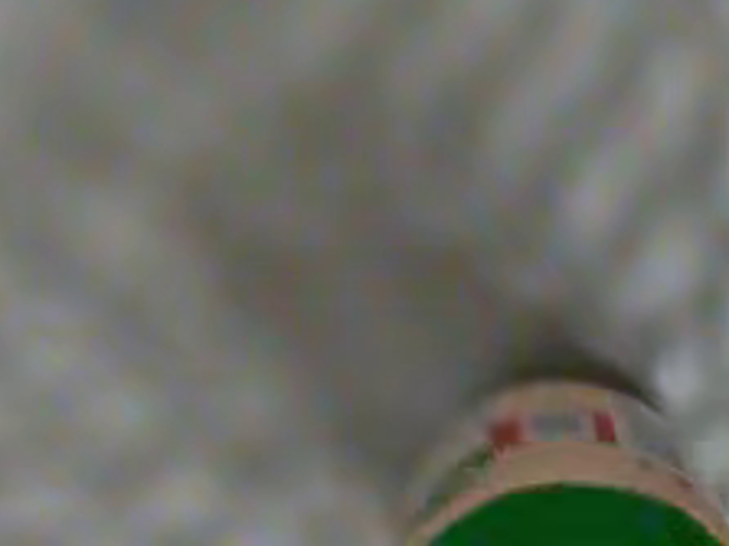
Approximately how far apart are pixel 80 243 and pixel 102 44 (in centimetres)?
4.4

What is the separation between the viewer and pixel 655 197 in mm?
220

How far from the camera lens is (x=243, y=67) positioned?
226 mm

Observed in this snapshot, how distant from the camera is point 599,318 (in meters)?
0.227

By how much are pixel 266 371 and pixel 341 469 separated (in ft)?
0.093

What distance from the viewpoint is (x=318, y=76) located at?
8.83 inches

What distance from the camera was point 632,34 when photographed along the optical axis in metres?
0.213

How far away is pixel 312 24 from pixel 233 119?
0.086 ft

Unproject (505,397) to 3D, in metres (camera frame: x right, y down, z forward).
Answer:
(0.030, 0.026, 0.221)

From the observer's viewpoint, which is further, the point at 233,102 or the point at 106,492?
the point at 106,492

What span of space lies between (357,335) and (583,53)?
0.077 meters

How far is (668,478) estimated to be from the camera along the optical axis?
17.6 centimetres

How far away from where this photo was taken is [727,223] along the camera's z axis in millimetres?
218

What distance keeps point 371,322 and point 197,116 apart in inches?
2.27

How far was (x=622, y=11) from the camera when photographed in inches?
8.38

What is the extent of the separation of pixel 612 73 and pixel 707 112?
21 mm

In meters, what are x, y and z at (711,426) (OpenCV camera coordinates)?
(0.077, 0.034, 0.228)

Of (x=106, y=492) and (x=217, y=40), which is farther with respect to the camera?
(x=106, y=492)

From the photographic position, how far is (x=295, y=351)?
0.238 metres

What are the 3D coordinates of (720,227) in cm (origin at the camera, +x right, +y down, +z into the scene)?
(7.5, -1.0, 21.9)
